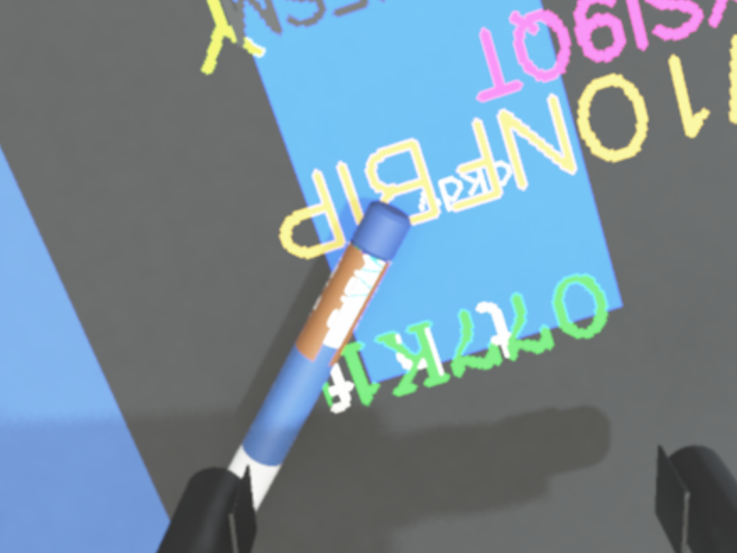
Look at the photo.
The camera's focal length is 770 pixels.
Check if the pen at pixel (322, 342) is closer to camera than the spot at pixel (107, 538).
Yes
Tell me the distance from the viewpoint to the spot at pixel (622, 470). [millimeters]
186 mm
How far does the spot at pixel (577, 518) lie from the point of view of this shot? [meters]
0.190 m
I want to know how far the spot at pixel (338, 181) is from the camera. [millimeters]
166 mm
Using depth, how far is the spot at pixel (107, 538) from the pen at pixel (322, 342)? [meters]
0.077 m
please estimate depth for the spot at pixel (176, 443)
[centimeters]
18.7 cm
